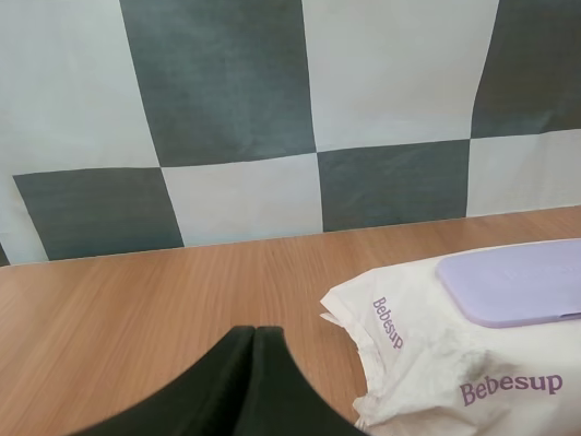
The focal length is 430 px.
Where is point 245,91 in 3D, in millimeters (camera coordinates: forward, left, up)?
(401, 42, 118)

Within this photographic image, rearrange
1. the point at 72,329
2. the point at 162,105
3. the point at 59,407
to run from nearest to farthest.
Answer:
the point at 59,407
the point at 72,329
the point at 162,105

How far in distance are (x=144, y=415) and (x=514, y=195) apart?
0.464 metres

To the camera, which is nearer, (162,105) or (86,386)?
(86,386)

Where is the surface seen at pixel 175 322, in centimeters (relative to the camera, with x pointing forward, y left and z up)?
(35.5, 9.6, -8.8)

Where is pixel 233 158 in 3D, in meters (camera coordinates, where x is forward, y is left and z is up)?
(0.427, 0.057, 0.059)

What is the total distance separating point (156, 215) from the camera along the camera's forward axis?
1.506 ft

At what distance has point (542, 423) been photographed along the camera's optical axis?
19.3cm

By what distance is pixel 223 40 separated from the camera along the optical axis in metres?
0.380

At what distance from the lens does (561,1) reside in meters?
0.334

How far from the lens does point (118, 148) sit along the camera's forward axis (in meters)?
0.424

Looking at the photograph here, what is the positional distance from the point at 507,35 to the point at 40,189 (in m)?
0.470

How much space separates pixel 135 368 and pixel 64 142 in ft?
0.791

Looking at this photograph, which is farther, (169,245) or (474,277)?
(169,245)

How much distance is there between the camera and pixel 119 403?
286 mm

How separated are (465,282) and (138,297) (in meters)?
0.289

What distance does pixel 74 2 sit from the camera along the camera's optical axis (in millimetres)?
364

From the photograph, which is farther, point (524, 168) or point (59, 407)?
point (524, 168)

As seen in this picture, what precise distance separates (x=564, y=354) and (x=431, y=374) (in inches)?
2.38

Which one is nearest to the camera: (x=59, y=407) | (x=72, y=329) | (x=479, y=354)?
(x=479, y=354)

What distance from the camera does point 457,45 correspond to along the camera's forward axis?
1.190 ft

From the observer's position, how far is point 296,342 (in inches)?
12.53

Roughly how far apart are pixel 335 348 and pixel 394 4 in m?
0.278
